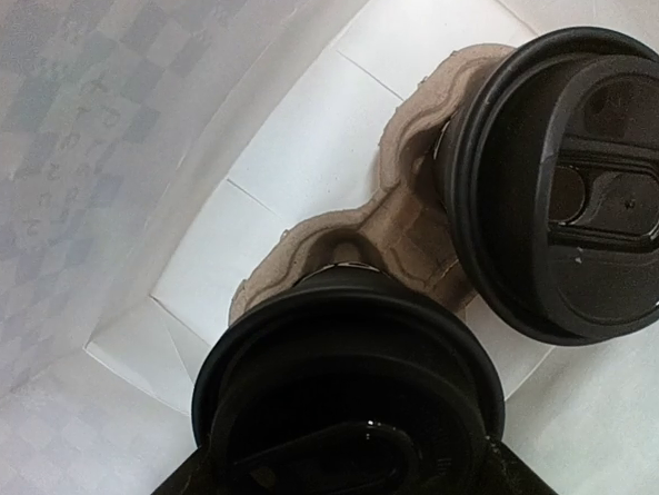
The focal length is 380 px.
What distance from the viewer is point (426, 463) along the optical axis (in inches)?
3.00

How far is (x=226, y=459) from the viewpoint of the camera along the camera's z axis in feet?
0.25

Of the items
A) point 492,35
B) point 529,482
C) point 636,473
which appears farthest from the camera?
point 492,35

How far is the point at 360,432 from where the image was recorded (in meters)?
0.07

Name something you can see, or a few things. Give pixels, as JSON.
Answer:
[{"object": "paper bag", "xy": [85, 155]}]

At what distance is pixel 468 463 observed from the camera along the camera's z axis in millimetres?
74

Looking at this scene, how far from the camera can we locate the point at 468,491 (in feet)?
0.25

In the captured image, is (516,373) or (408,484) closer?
(408,484)

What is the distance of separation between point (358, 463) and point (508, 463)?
0.115 feet

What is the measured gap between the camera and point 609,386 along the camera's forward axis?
0.17 m

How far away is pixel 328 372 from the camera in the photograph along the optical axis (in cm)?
7.4

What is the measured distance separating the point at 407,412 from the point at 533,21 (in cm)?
26.5

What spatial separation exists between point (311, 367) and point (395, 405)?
0.065 ft

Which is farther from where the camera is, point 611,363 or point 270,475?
point 611,363

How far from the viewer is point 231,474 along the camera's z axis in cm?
7.7

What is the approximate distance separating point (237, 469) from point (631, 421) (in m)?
0.22

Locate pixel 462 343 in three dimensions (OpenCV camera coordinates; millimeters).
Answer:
(34, 24, 89)

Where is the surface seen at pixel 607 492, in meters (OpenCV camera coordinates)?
(0.170, 0.150, 0.151)
